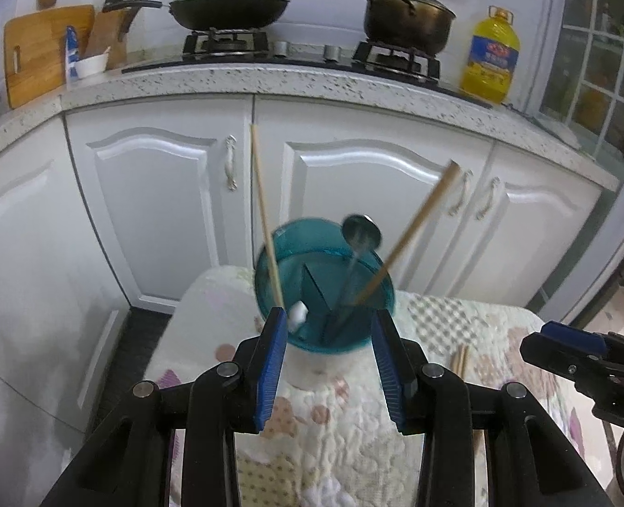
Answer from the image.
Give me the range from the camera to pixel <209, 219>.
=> 57.5 centimeters.
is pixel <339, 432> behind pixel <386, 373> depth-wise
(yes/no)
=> Yes.
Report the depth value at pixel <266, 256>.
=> 24.2 centimeters.
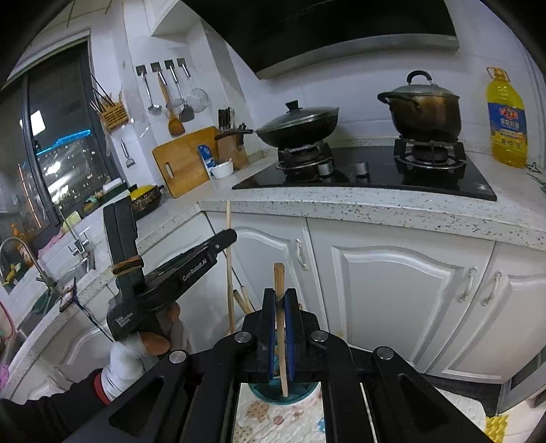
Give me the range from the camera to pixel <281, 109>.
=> 91.6 centimeters.
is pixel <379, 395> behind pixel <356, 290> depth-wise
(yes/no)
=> No.
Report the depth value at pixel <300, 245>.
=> 56.1 centimeters.
